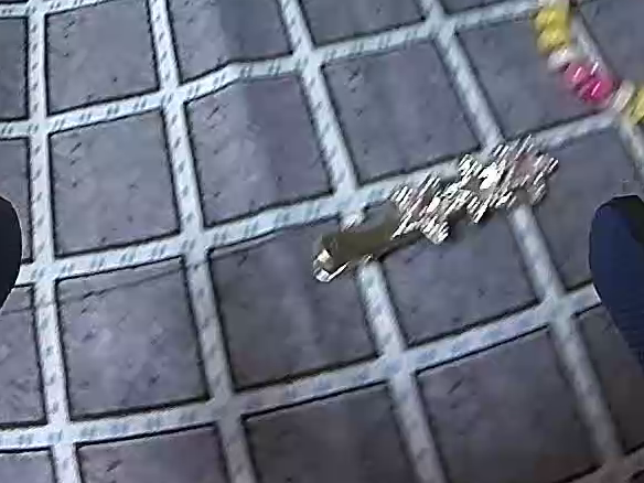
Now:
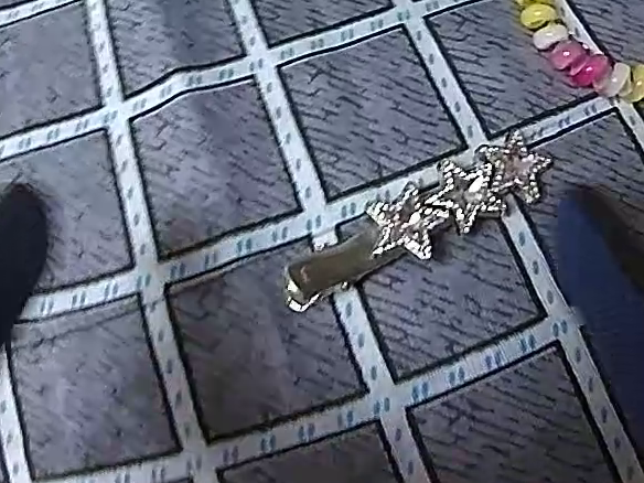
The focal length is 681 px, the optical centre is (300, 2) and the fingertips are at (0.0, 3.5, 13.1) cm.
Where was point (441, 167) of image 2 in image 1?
[459, 163]
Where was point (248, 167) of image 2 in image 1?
[289, 150]
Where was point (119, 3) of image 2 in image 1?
out of view
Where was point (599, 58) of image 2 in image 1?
[606, 79]
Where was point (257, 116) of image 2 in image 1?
[299, 107]
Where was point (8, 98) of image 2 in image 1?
[71, 76]
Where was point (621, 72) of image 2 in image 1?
[625, 92]
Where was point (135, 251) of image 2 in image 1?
[182, 219]
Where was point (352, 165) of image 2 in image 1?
[381, 155]
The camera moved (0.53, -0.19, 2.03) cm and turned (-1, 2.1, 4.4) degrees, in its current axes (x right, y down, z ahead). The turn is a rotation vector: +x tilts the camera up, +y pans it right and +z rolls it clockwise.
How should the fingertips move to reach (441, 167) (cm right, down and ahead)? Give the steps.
Match in image 1: (459, 163)
Lens distortion: small
With the camera's turn undone = (459, 163) rotated by (1, -2.1, -4.4) degrees = (444, 138)
Parallax in y = 138 − 167 = -29 px
Pixels from centre = 138 − 2 = 136 px
Depth = (focal length × move down − pixels from centre × move ahead) / parallax = (681 × (-0.19) − 136 × 2.03) / (-29) = (-129.39 − 276.08) / (-29) = -405.47 / (-29) = 14.0 cm
Right of the camera = (x − centre x) × depth / focal length = (441 − 300) × 14.0 / 681 = 2.9 cm
Down from the camera = (y − centre y) × depth / focal length = (167 − 2) × 14.0 / 681 = 3.4 cm
From the fingertips = (right, down, depth) − fingertips = (2.9, 3.4, 14.0) − (0.0, 3.5, 13.1) = (2.9, -0.1, 0.9) cm
Between the fingers? maybe
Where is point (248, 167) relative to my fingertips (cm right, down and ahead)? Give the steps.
Match in image 1: (289, 150)
Lens distortion: small
With the camera's turn undone = (289, 150) rotated by (1, -2.1, -4.4) degrees = (275, 139)
Parallax in y = 139 − 167 = -28 px
Pixels from centre = 139 − 2 = 137 px
Depth = (focal length × move down − pixels from centre × move ahead) / parallax = (681 × (-0.19) − 137 × 2.03) / (-28) = (-129.39 − 278.11) / (-28) = -407.5 / (-28) = 14.6 cm
Right of the camera = (x − centre x) × depth / focal length = (248 − 300) × 14.6 / 681 = -1.1 cm
Down from the camera = (y − centre y) × depth / focal length = (167 − 2) × 14.6 / 681 = 3.5 cm
From the fingertips = (right, down, depth) − fingertips = (-1.1, 3.5, 14.6) − (0.0, 3.5, 13.1) = (-1.1, 0.0, 1.5) cm
Between the fingers? maybe
